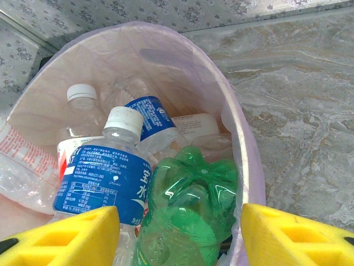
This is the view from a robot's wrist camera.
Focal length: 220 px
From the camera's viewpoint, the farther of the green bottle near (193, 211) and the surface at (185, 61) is the surface at (185, 61).
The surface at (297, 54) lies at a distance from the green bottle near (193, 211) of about 16.5in.
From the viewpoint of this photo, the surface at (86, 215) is 3.2in away.
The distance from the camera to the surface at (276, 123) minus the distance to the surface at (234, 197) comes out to 10.7in.
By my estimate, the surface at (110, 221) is 3.3in from the camera.
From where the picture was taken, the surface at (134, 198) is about 5.9in away.
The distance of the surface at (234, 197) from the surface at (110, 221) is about 2.8in.
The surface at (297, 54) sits 16.3in from the camera.
